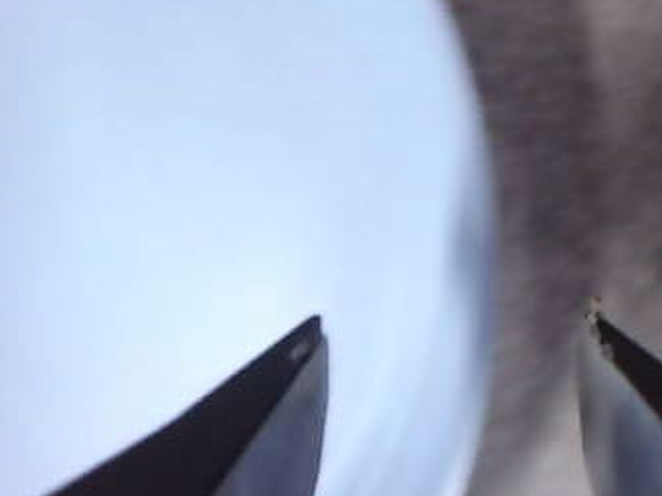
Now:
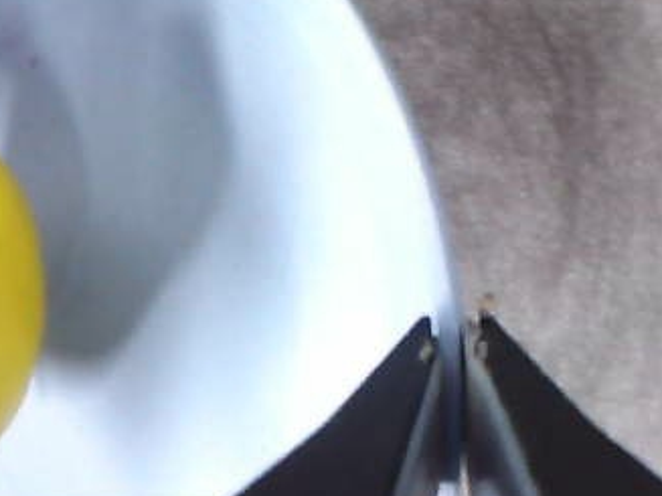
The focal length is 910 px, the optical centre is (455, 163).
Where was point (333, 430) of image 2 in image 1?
on the gripper
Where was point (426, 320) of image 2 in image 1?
on the gripper
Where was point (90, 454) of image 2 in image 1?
out of view
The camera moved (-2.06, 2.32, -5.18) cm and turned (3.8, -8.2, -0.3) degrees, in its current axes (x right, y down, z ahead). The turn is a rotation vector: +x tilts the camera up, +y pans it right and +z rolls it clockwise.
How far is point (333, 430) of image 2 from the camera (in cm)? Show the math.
Match in image 1: it moves with the camera, so can't triangulate
Depth by eye ≈ 9.4 cm
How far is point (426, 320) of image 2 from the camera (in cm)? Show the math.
Match in image 1: it moves with the camera, so can't triangulate
Depth by eye ≈ 12.8 cm
